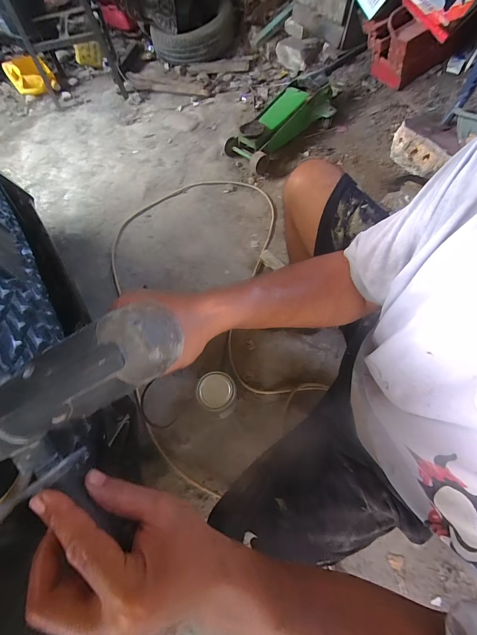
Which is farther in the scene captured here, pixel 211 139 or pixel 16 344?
pixel 211 139

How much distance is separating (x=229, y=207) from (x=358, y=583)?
46.01 inches

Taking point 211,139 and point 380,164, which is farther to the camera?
point 211,139

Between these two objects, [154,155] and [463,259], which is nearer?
[463,259]

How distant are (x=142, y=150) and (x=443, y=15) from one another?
1.33 meters

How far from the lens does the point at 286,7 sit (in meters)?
1.42

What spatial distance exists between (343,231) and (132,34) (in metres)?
2.12

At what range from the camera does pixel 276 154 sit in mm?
1247

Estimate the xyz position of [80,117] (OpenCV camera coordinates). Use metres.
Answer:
(-0.840, -1.072, 1.458)

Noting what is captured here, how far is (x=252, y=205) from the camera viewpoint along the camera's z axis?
1.15 meters

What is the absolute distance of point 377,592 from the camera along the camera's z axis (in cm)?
27.9

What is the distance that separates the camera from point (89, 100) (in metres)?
1.52

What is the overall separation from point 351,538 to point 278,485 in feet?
0.41

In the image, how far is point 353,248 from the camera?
13.97 inches

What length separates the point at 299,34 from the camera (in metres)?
1.50

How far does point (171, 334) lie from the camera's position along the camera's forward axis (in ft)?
0.67

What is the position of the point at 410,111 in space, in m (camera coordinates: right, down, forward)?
(0.785, -0.942, 1.212)

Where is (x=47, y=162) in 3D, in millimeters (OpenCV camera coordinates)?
(-922, -755, 1337)

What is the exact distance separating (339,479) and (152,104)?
1.79 meters

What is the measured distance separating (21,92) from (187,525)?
2326 mm

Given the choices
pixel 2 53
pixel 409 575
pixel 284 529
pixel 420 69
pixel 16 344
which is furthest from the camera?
pixel 2 53

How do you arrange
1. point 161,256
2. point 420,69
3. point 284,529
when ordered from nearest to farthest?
point 284,529
point 161,256
point 420,69

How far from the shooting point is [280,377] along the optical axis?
0.88 m
